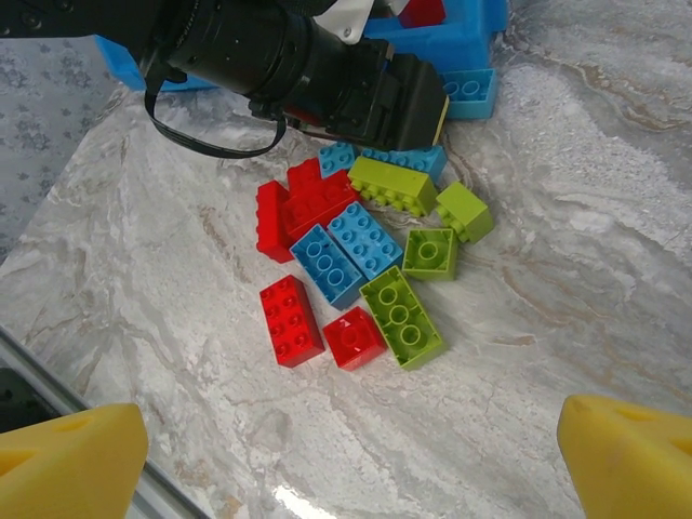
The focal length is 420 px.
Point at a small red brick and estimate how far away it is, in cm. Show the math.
Location: (354, 336)
Opposite edges: (342, 315), (366, 363)
Size in the image = sqrt((366 - 342)^2 + (363 - 315)^2) = 54 px
Physical size: about 3.7 cm
Distance = focal length * physical size / size in the image = 420 * 3.7 / 54 = 28.8 cm
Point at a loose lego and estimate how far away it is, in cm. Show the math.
Location: (357, 260)
Opposite edges: (349, 258), (383, 229)
Size in the image = sqrt((383 - 349)^2 + (258 - 229)^2) = 45 px
Physical size: about 3.3 cm
Distance = focal length * physical size / size in the image = 420 * 3.3 / 45 = 30.8 cm
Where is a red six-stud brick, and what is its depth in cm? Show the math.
Location: (290, 320)
Opposite edges: (277, 281), (303, 361)
Size in the image = sqrt((303 - 277)^2 + (361 - 281)^2) = 84 px
Physical size: about 6.5 cm
Distance = focal length * physical size / size in the image = 420 * 6.5 / 84 = 32.5 cm
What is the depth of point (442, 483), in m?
0.250
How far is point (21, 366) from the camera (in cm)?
46.8
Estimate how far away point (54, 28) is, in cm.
16.6
